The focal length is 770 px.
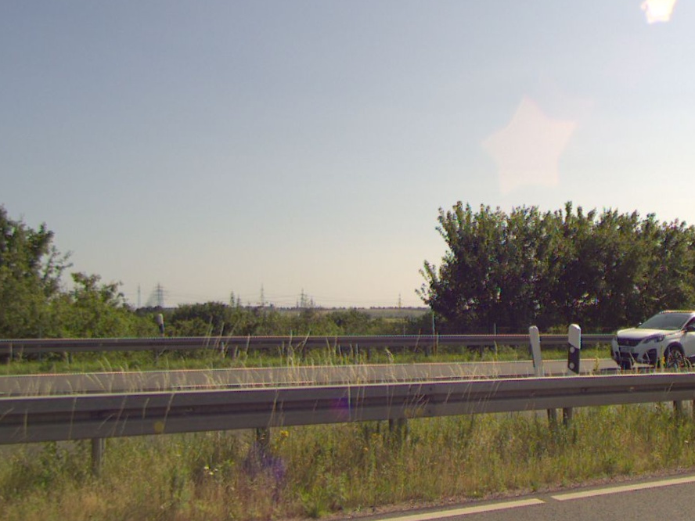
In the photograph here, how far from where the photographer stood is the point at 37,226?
951 inches

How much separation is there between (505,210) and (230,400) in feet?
85.1

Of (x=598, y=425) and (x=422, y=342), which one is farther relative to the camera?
(x=422, y=342)

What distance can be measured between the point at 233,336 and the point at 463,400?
14.3 metres

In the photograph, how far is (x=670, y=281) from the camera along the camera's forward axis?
32673mm

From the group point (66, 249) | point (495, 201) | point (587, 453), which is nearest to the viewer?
point (587, 453)

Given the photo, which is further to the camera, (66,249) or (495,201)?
(495,201)

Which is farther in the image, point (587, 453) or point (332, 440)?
point (587, 453)

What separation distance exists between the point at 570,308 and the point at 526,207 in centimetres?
660

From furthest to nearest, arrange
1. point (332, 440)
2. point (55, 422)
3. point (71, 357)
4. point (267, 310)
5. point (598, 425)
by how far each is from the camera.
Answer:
point (267, 310), point (71, 357), point (598, 425), point (332, 440), point (55, 422)

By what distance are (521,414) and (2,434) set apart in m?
4.95

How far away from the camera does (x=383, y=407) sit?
6654 millimetres

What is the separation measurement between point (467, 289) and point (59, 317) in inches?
556

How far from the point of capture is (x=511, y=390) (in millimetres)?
7337

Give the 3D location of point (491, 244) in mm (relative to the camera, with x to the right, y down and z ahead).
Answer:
(5874, -615, 30911)

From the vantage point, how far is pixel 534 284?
3122 centimetres

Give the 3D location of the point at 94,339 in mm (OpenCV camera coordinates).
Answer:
(-6053, 1840, 19258)

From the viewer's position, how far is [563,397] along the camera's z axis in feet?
24.8

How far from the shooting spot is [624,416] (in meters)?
8.02

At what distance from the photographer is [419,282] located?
2994cm

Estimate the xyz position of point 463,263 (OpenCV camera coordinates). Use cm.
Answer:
(435, 10, 2823)

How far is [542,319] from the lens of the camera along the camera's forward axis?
29.8m

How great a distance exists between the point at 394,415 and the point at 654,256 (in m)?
29.4
